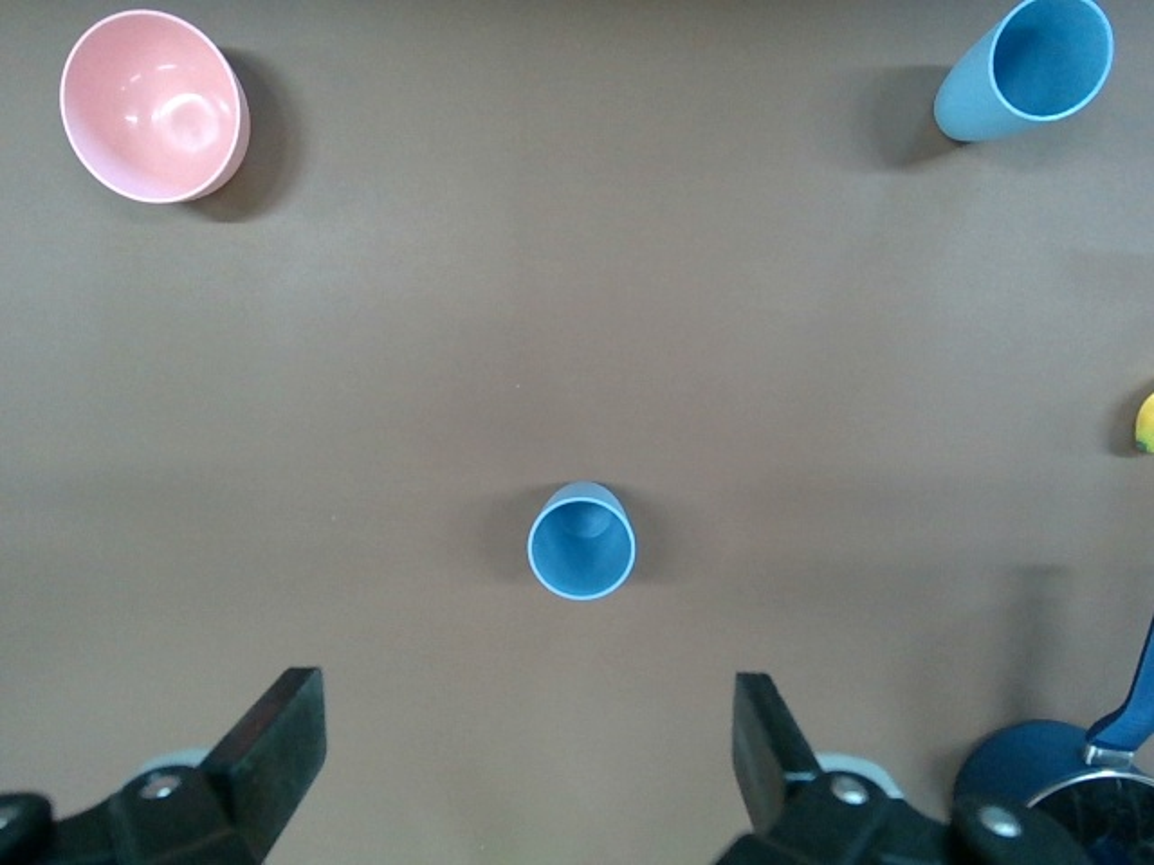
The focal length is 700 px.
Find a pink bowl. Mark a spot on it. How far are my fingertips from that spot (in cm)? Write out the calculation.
Where the fingertips would meet: at (535, 689), depth ≈ 16.4 cm
Pink bowl: at (154, 107), depth ≈ 54.7 cm
Ahead = object depth − fingertip depth = 54.7 − 16.4 = 38.3 cm
Right of the fingertips ≈ -32.8 cm
Down from the fingertips ≈ -32.0 cm
Total distance = √(ahead² + right² + down²) = √(38.3² + (-32.8)² + (-32.0)²) = 59.7 cm
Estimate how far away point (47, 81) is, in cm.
56.2
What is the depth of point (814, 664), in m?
0.629
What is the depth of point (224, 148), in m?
0.554
